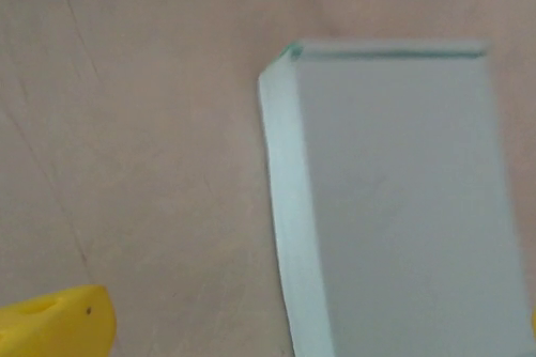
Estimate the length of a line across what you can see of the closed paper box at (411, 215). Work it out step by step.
True size: about 11.1 cm
Edges: (275, 239), (509, 199)
Size in the image = sqrt((509 - 275)^2 + (239 - 199)^2) = 237 px
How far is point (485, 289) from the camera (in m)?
0.185
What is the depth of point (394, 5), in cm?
23.6
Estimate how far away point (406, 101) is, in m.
0.180
